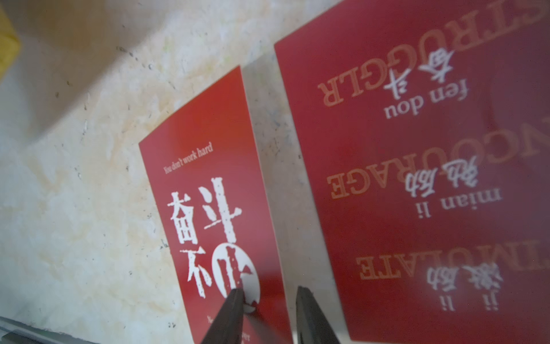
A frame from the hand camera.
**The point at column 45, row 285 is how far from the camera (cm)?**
22.6 centimeters

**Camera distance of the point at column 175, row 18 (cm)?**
10.5 centimeters

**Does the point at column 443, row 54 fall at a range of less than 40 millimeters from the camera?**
no

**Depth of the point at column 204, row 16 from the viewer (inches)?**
3.9 inches

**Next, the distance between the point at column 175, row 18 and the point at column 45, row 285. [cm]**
31.6 centimeters

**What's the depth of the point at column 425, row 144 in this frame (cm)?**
7.2 centimeters

